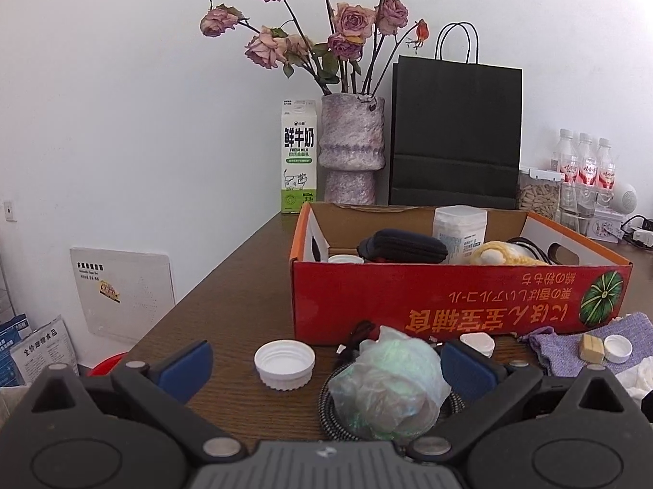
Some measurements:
If the photo were rotated 360 degrees, which side would the black paper bag at 457,116 end up on, left or right?
right
Say the black paper bag at 457,116 is blown leftward. Does it drift toward the edge or the middle of the image?
the middle
